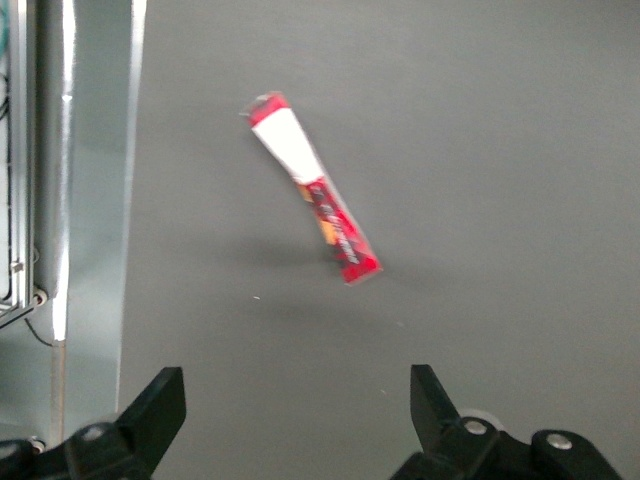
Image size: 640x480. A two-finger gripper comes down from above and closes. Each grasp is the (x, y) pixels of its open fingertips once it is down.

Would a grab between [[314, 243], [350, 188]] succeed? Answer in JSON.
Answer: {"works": true}

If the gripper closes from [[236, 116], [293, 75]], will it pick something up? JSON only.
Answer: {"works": false, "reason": "slips"}

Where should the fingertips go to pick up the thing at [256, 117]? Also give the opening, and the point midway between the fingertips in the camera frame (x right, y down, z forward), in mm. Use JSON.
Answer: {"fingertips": [[300, 201], [338, 179]], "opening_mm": 47, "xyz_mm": [-4, -59, 414]}

